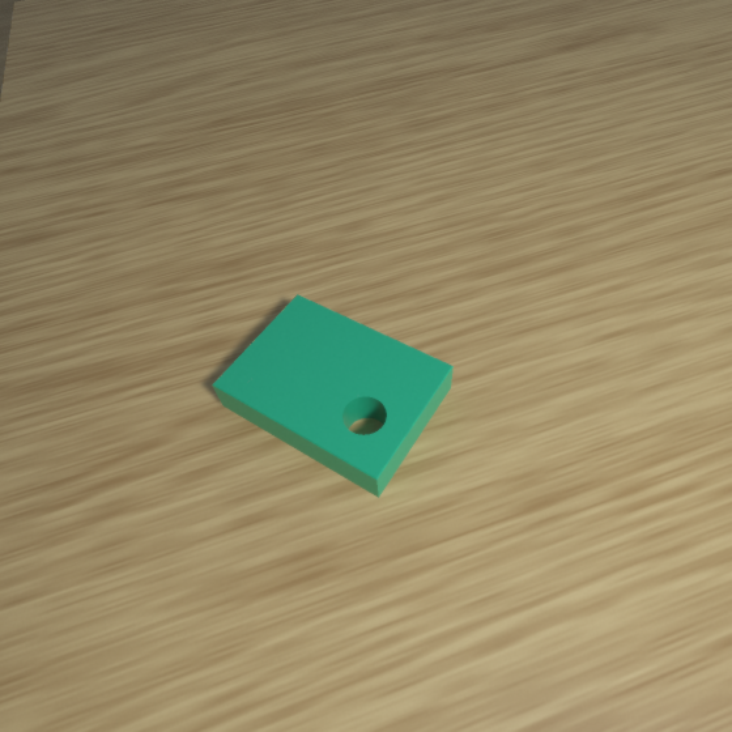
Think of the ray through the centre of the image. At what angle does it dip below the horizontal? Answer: 54°.
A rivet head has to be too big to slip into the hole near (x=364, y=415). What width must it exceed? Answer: 1.9 centimetres.
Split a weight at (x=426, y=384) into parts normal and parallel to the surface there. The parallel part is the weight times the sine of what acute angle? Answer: 0°.
